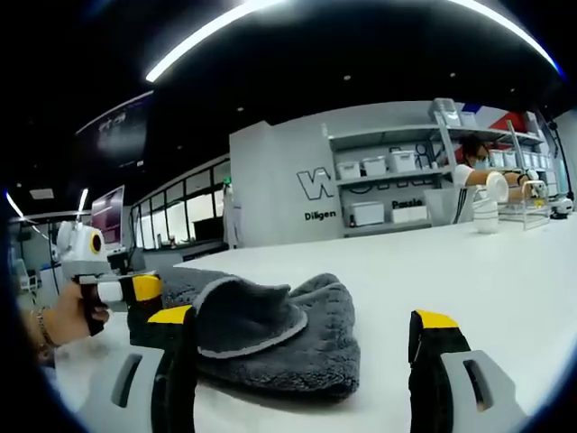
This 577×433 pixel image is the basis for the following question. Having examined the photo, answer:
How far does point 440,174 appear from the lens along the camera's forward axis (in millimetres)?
2077

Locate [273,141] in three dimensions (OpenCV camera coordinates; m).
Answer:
(-0.433, -1.395, 2.935)

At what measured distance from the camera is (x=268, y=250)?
3.323 ft

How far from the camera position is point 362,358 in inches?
5.82

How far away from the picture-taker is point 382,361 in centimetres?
13.6

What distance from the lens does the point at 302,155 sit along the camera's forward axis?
9.287 ft

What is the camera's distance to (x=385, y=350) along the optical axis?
0.151m

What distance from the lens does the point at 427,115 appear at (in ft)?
7.183

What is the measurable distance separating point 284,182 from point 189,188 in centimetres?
292.8

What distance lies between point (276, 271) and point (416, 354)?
0.513 meters

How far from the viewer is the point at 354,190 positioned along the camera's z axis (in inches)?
103.64

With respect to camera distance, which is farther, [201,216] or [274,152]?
[201,216]

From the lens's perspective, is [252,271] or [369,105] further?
[369,105]

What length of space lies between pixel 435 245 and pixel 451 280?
32.2cm

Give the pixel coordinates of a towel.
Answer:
(270,329)

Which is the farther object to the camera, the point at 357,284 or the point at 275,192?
the point at 275,192

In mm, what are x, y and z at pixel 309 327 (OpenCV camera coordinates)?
(9, 97, 162)

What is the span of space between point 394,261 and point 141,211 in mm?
7512
